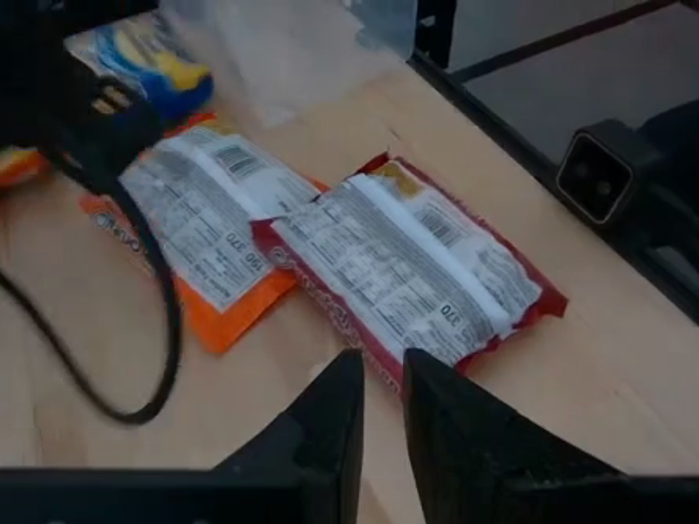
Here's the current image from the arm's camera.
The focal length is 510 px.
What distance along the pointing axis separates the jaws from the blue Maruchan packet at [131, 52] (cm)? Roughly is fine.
Roughly 35 cm.

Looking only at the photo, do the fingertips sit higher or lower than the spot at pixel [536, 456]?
Higher.

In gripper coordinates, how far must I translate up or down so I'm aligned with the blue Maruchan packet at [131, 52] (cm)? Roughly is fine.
Up 9 cm.

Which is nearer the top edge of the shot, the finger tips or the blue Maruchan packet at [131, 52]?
The blue Maruchan packet at [131, 52].

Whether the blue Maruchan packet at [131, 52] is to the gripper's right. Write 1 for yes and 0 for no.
0

